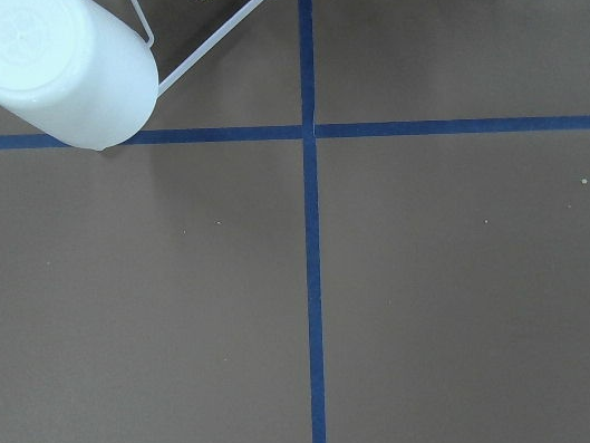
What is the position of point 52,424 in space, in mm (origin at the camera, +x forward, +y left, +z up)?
(369, 175, -147)

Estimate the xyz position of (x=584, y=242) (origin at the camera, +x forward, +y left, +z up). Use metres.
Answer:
(0.380, -0.208, -0.015)

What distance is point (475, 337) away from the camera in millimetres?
378

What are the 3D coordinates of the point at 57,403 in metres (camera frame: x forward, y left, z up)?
(0.369, 0.172, -0.131)

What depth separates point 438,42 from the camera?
373mm

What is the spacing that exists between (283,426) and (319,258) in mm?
124

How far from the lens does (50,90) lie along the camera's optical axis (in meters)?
0.212

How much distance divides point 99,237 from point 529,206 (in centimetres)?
30.9

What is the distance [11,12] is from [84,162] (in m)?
0.169

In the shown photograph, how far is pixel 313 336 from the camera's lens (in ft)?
1.229

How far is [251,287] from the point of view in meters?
0.372

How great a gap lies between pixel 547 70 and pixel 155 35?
0.920 feet

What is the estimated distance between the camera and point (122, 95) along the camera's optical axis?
0.249 meters

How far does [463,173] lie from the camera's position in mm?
376

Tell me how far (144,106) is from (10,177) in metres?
0.155

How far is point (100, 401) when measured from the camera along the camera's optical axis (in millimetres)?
370

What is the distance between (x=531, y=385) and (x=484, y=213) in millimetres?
129

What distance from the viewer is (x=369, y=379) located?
376mm
